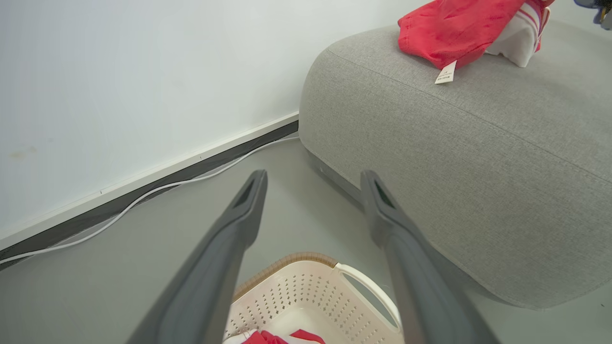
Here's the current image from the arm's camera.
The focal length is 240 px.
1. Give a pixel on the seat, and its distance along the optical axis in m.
column 453, row 167, 0.291 metres
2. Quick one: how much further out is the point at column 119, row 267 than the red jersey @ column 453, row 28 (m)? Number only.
0.091
